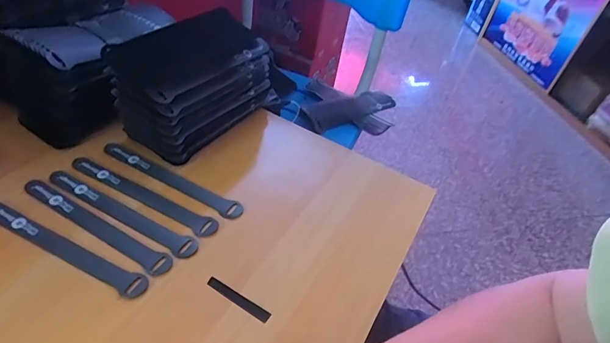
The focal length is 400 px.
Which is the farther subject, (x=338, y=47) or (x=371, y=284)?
(x=338, y=47)

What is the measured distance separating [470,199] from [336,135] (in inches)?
36.57

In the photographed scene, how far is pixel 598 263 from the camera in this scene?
279mm

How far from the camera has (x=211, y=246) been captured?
1.406ft

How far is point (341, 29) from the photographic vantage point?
1529 millimetres

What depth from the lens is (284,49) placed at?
1.466 metres

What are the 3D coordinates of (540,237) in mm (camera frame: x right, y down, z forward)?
(894, 249, 1499)

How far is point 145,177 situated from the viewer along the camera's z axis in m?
0.494

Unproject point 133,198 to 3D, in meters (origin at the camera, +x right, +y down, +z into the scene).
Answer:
(-0.203, 0.032, 0.468)

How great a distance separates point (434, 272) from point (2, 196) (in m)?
1.018

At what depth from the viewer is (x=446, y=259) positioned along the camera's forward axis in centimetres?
119.0

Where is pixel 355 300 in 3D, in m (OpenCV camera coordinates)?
(0.052, 0.132, 0.403)

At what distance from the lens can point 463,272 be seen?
46.30 inches

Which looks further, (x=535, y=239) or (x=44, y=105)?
(x=535, y=239)

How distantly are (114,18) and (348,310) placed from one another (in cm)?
54.6

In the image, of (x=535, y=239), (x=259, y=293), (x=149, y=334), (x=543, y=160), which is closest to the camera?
(x=149, y=334)

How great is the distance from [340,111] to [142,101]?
0.488m

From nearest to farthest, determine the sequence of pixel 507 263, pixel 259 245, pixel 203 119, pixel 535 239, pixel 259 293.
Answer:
pixel 259 293 < pixel 259 245 < pixel 203 119 < pixel 507 263 < pixel 535 239

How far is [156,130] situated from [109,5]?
0.324 metres

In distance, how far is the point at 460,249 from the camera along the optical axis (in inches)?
49.57

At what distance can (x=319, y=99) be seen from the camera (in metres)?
0.891

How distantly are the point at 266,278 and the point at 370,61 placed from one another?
0.684 meters

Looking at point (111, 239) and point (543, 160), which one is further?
point (543, 160)
